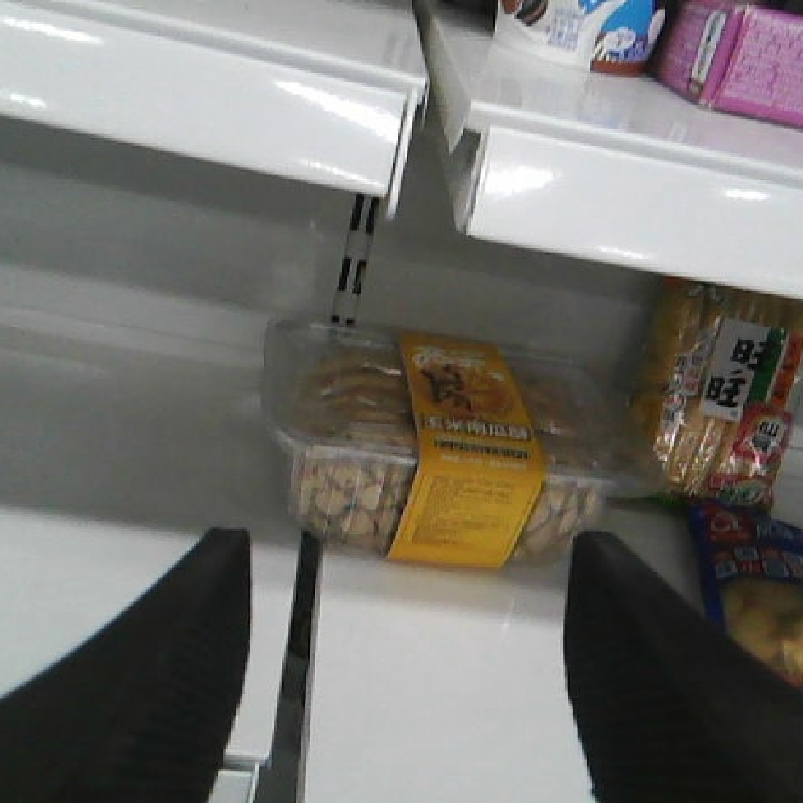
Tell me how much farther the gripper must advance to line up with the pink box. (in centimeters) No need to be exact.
22 cm.

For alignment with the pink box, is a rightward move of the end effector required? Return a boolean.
True

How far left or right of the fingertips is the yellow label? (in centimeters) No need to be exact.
4 cm to the right.

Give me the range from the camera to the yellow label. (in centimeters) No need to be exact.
46 cm.

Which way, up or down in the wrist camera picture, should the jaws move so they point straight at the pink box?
Up.

